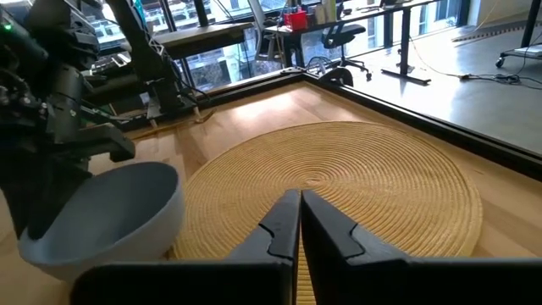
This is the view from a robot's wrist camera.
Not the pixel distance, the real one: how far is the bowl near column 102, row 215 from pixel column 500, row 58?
approximately 371.7 cm
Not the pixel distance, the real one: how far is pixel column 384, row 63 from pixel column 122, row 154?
approximately 394.4 cm
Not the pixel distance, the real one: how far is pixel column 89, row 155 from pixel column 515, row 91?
approximately 304.8 cm
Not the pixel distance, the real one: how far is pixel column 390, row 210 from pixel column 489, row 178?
approximately 12.5 cm
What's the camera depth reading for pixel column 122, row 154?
approximately 31.5 cm
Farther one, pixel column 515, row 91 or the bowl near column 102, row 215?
pixel column 515, row 91
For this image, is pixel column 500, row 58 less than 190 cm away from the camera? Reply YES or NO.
NO
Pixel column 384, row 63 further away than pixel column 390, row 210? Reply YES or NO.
YES
